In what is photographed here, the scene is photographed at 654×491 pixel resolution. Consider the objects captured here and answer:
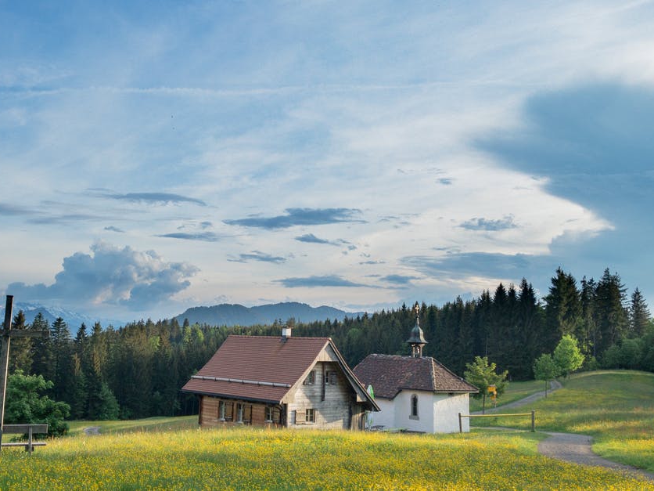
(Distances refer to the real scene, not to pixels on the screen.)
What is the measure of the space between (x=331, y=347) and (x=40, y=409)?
2259 centimetres

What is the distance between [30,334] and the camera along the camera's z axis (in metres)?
20.2

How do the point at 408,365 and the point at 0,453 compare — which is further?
the point at 408,365

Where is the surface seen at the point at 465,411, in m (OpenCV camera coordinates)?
(11.72, 14.14, 53.19)

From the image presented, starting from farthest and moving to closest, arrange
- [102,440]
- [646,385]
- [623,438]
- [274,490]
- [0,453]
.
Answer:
1. [646,385]
2. [623,438]
3. [102,440]
4. [0,453]
5. [274,490]

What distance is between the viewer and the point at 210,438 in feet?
90.5

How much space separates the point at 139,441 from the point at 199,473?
1009 cm

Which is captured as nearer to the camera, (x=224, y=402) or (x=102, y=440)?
(x=102, y=440)

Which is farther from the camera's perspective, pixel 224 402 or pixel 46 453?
pixel 224 402

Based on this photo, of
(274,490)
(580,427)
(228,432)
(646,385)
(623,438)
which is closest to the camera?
(274,490)

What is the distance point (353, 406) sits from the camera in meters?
44.0

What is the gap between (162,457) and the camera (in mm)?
19551

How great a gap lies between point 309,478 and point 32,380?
3589 centimetres

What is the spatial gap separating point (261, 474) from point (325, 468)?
293 centimetres

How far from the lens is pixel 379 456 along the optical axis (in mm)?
23302

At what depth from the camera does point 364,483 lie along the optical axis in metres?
16.3

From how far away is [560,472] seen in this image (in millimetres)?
22136

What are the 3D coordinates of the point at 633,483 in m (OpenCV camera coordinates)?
(9.52, 7.44, 19.92)

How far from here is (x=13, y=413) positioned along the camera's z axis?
43.7m

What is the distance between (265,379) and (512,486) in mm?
24806

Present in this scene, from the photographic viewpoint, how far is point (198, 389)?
144 ft

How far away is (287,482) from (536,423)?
144 ft

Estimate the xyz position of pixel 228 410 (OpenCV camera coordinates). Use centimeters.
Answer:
(-688, 1156, 4251)
